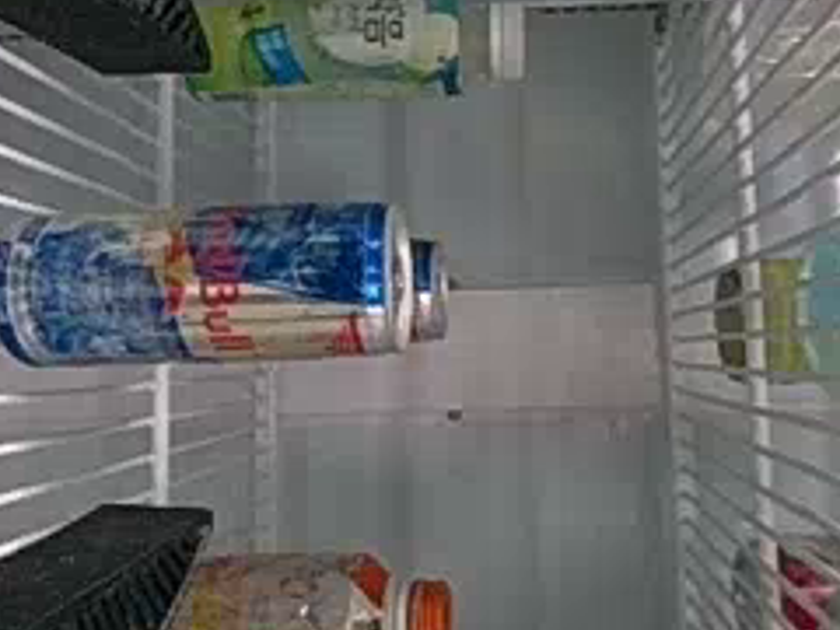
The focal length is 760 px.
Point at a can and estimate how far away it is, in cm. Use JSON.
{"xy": [236, 281], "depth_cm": 23.5}
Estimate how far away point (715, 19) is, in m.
0.39
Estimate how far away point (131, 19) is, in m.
0.15
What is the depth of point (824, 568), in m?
0.26
